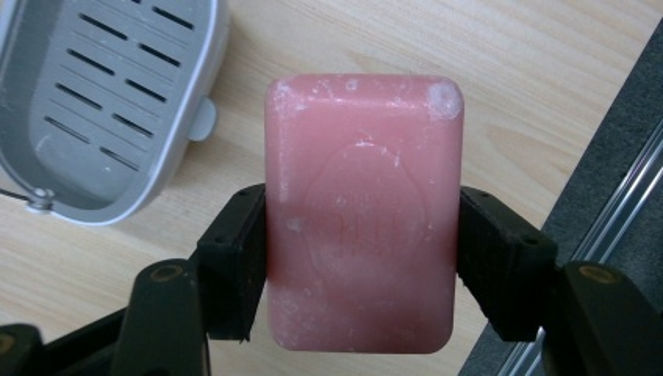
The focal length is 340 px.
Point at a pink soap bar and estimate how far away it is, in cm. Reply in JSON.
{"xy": [363, 212], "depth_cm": 8.1}
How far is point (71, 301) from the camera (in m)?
0.207
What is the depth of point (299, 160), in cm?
8.0
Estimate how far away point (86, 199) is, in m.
0.165
